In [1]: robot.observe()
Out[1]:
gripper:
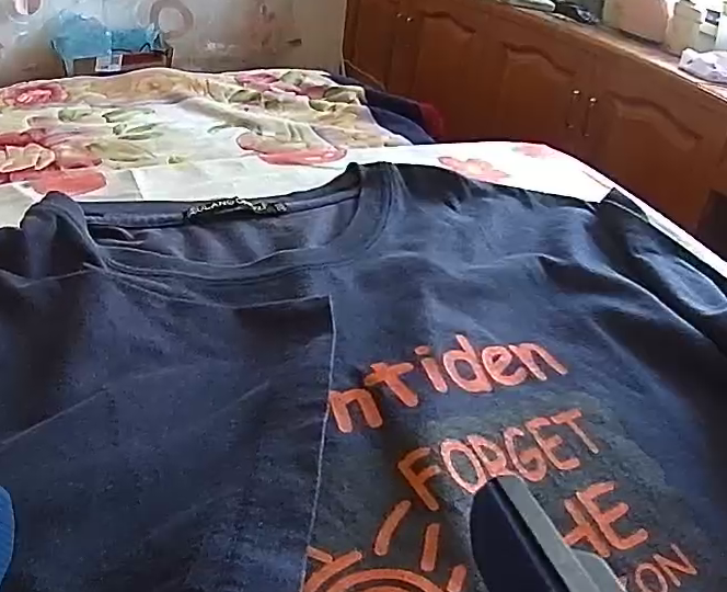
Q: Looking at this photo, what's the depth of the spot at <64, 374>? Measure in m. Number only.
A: 0.233
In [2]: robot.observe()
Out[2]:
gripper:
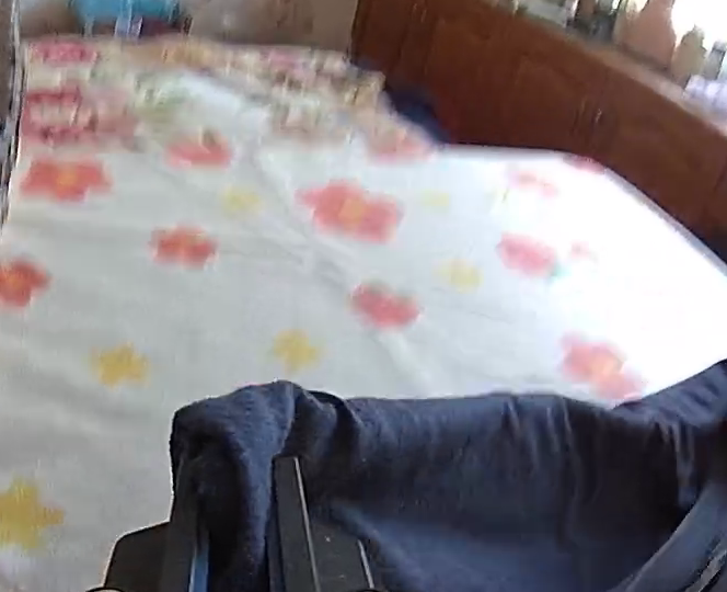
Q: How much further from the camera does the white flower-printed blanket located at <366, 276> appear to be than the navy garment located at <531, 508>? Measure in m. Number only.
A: 0.188
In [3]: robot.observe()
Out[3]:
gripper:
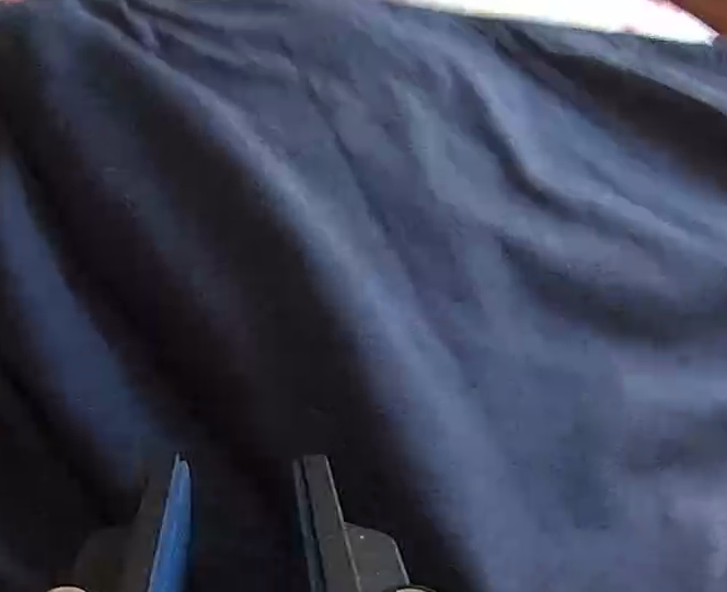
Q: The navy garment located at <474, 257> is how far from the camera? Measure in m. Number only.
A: 0.189
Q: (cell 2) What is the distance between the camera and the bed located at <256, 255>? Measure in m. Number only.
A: 0.372
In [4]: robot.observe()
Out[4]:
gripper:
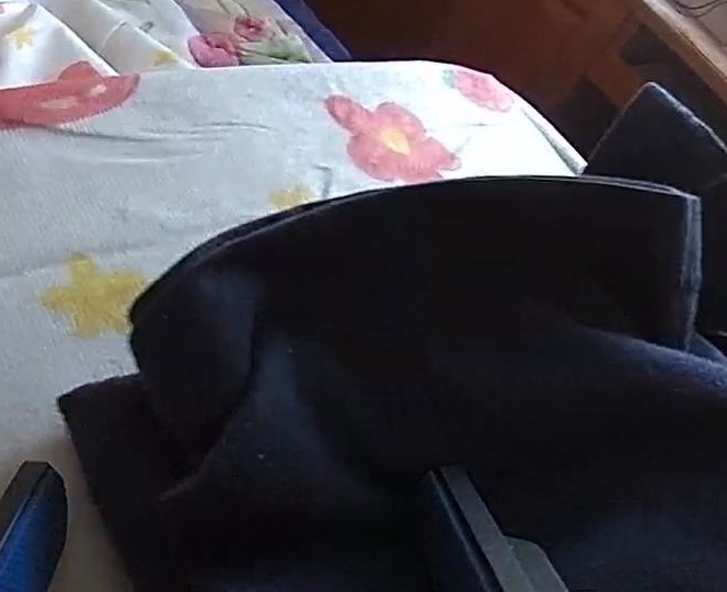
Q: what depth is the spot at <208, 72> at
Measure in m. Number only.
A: 0.217
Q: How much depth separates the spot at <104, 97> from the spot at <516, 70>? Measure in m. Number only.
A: 1.012
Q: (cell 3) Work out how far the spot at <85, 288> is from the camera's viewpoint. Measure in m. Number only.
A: 0.144
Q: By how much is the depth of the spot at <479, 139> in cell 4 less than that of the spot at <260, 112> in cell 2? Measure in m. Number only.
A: 0.958
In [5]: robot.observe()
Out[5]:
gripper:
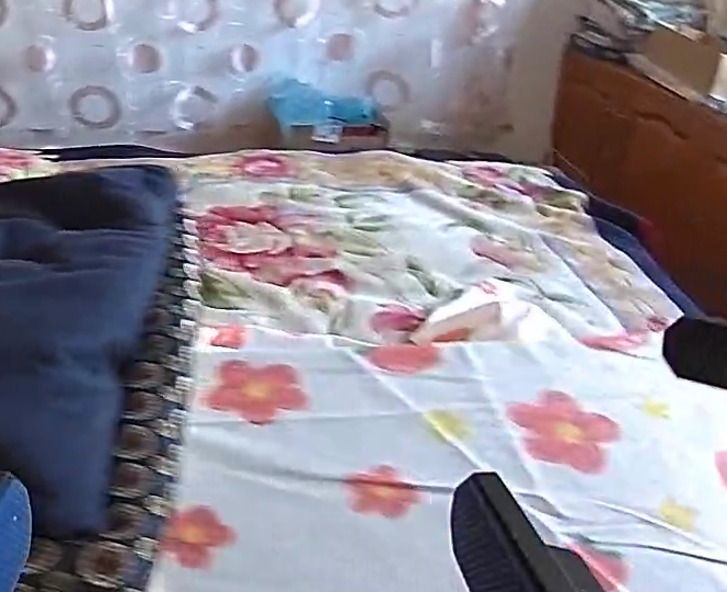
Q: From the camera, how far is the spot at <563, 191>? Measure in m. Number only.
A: 1.437
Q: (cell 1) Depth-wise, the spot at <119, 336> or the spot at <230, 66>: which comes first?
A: spot at <119, 336>
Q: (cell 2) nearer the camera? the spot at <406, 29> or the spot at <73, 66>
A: spot at <73, 66>
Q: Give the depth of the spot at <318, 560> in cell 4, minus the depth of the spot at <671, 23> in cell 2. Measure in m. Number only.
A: -1.488
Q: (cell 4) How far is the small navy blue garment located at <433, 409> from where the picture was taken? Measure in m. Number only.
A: 0.125
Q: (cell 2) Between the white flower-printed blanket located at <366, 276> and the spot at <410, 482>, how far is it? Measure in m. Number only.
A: 0.209
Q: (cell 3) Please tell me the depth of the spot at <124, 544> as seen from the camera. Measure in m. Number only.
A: 0.085
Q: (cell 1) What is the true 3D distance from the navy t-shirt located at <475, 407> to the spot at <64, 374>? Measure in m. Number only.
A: 0.160
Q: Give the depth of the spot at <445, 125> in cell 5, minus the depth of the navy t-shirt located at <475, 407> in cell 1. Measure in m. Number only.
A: 1.917
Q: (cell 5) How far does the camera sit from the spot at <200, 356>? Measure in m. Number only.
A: 0.361
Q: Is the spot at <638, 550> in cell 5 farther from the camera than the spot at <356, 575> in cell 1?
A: Yes.
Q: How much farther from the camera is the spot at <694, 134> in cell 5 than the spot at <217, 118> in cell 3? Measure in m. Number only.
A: 1.477
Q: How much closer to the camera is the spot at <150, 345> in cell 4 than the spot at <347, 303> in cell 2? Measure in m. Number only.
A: 0.235
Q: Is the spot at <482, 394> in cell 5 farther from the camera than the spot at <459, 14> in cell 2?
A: No.
